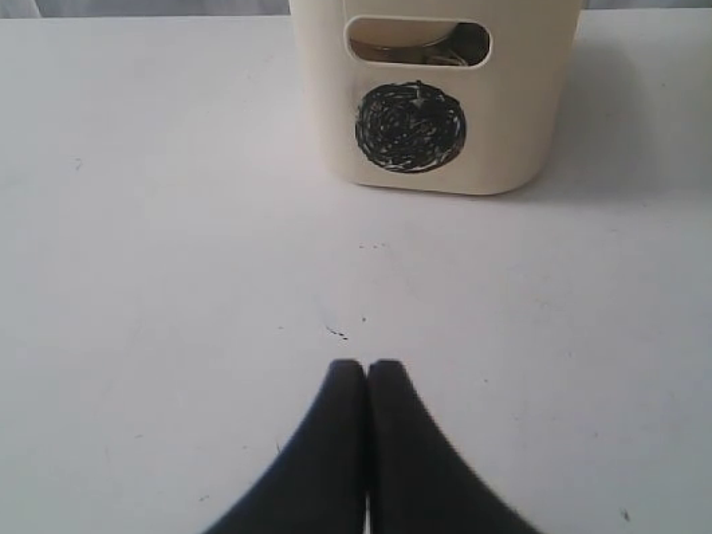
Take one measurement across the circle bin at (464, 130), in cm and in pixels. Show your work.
Actual span ≈ 15.2 cm
Opposite edges: (301, 67), (566, 67)
Span in pixels = 566 − 301 = 265 px
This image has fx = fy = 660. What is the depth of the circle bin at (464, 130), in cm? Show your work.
Distance from the camera = focal length × actual span / span in pixels = 660 × 15.2 / 265 = 37.9 cm
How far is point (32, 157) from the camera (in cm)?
48.6
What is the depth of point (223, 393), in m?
0.308
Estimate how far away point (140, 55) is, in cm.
62.7
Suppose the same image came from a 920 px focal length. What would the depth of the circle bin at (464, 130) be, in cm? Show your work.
Distance from the camera = focal length × actual span / span in pixels = 920 × 15.2 / 265 = 52.8 cm
